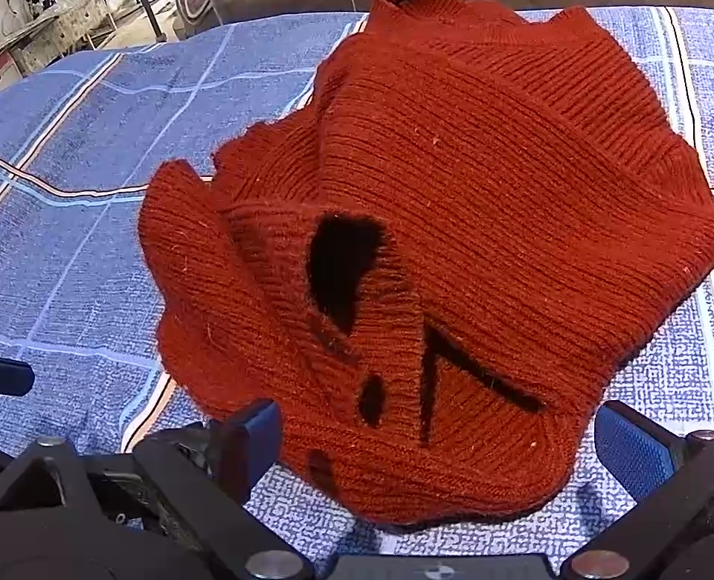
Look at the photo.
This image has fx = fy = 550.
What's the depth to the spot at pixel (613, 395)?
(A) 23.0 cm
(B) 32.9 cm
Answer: (A) 23.0 cm
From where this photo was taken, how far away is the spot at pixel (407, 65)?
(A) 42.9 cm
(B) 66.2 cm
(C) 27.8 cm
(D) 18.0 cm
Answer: (C) 27.8 cm
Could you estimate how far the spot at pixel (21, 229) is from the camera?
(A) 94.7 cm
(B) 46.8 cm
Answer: (B) 46.8 cm
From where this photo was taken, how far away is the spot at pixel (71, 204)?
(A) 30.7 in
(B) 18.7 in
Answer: (B) 18.7 in
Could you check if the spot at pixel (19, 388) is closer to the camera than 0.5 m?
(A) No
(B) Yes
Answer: (B) Yes
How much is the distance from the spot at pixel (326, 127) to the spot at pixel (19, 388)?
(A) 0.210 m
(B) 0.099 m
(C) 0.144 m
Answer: (A) 0.210 m
